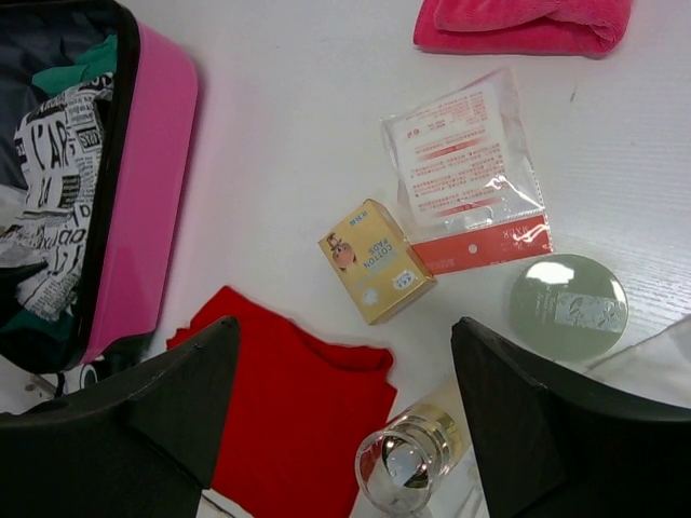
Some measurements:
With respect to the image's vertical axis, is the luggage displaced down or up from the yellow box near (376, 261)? Up.
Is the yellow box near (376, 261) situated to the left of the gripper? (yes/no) No.
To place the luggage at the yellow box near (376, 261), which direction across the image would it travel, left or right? Right.
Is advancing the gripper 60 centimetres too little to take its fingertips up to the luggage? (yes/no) No.
